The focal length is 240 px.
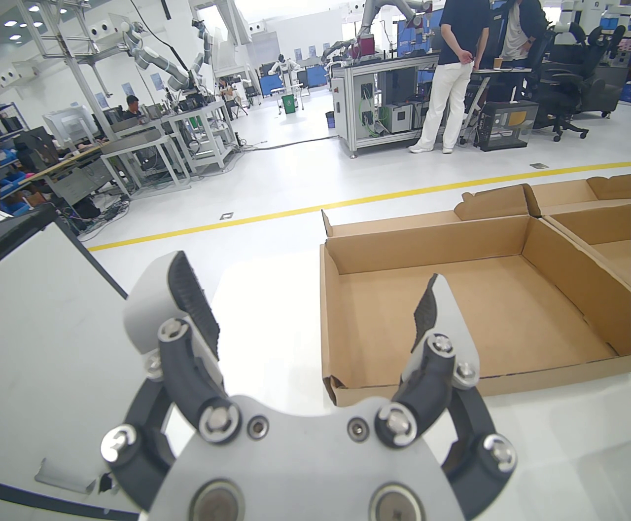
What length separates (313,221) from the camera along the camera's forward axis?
197.7cm

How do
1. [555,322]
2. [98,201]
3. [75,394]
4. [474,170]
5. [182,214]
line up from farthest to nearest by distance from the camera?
[98,201] → [182,214] → [474,170] → [75,394] → [555,322]

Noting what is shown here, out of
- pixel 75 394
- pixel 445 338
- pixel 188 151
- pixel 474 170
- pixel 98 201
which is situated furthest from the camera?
pixel 98 201

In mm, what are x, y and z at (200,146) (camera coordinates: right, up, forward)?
(-1531, 1681, 3316)

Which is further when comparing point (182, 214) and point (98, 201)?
point (98, 201)

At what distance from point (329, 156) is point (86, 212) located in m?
3.341

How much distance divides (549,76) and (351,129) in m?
2.190

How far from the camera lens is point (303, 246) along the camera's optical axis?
175.8 cm

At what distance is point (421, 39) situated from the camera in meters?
2.527

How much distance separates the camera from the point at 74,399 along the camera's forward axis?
0.357 meters

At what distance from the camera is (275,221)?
2.074 metres

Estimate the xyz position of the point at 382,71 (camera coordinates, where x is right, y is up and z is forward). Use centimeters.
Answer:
(77.9, 199.0, 233.7)

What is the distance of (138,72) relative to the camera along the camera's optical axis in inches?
150.63

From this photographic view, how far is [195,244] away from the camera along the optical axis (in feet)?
6.714

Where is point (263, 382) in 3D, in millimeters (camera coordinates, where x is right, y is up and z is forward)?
(-55, -149, 292)

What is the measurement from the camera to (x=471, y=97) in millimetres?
2456

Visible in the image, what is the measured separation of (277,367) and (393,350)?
14.8 cm

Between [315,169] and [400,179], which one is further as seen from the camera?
[315,169]

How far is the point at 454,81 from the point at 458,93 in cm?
11.9

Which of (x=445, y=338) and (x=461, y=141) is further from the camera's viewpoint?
(x=461, y=141)

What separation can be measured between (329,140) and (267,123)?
2131 millimetres

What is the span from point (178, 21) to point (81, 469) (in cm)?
640.2

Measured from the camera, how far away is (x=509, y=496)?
0.167m
